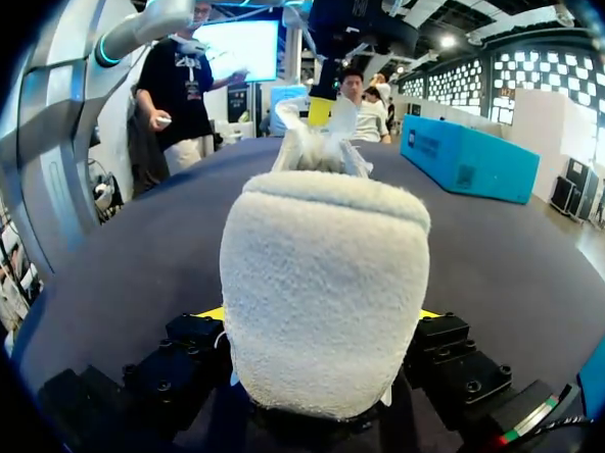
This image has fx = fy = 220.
* **sensor-to-pixel <483, 217> distance:** 269mm
* **camera-to-pixel <479, 307> distance:** 131mm
* **depth offset pixel <173, 279> relative to pixel <318, 375>:** 125mm
* **lens-to-pixel <451, 193> distance:** 354mm
